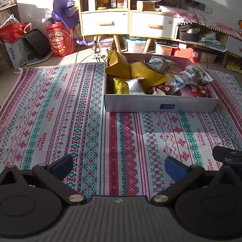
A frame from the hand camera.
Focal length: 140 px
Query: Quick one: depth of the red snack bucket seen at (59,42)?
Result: ~105.6 cm
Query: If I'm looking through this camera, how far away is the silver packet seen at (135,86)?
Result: ~27.1 cm
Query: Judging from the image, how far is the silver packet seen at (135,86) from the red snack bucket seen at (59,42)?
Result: ~116.8 cm
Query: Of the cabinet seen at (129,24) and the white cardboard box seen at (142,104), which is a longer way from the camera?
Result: the cabinet
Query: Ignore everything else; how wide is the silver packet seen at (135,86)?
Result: ~2.5 cm
